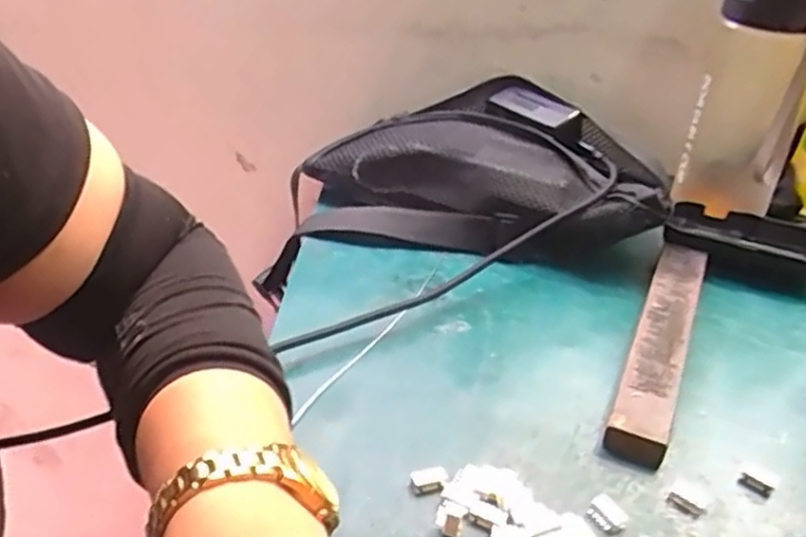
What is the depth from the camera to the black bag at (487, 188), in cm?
54.2
